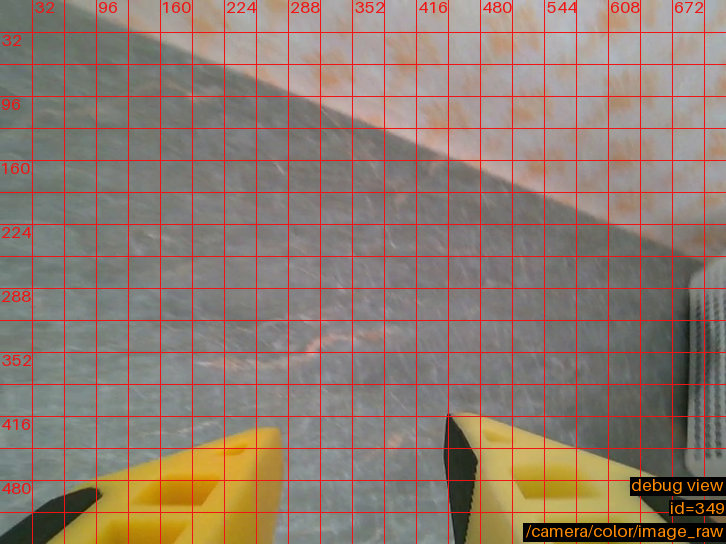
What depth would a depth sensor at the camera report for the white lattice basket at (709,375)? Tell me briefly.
The range from the camera to the white lattice basket at (709,375) is 513 millimetres.

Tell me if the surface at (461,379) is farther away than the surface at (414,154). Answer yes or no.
No.

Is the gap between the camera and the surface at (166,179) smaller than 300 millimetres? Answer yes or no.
No.

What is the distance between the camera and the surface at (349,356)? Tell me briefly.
The camera is separated from the surface at (349,356) by 419 millimetres.

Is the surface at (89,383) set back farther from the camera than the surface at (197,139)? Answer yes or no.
No.

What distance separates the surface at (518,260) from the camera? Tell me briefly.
From where the picture was taken, the surface at (518,260) is about 531 millimetres away.

